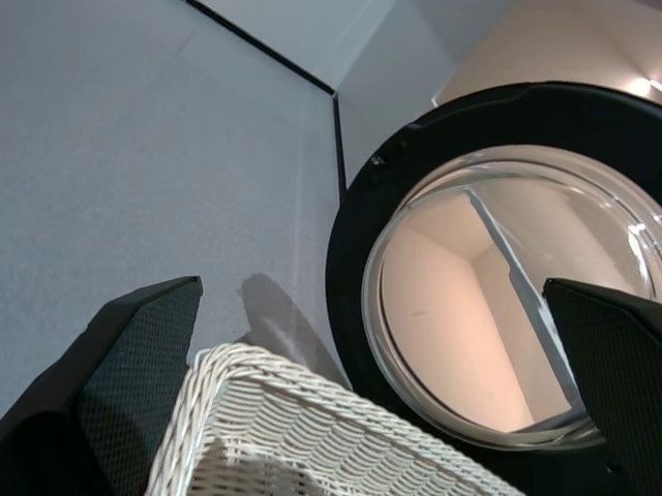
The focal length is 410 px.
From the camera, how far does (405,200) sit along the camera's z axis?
1.522 ft

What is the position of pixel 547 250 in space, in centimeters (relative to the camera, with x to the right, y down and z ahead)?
(18.9, 0.0, 35.3)

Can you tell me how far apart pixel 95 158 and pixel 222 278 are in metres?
0.338

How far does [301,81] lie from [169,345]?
5.808 feet

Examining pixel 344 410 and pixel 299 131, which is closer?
pixel 344 410

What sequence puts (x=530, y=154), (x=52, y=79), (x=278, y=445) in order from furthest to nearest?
(x=52, y=79) → (x=530, y=154) → (x=278, y=445)

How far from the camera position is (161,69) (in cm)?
110.0

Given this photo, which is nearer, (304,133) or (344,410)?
(344,410)

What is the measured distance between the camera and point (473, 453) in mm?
406

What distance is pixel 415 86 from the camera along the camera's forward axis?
45.30 inches

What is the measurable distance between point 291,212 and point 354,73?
89.9 centimetres

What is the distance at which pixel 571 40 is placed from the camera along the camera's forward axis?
2.904 ft

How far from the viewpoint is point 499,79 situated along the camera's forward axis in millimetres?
956

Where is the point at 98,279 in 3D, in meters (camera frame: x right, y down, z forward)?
(-0.365, 0.045, 0.632)

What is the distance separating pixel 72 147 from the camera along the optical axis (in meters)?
0.758

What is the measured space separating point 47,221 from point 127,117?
1.190 ft

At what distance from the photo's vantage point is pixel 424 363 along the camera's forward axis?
425 millimetres
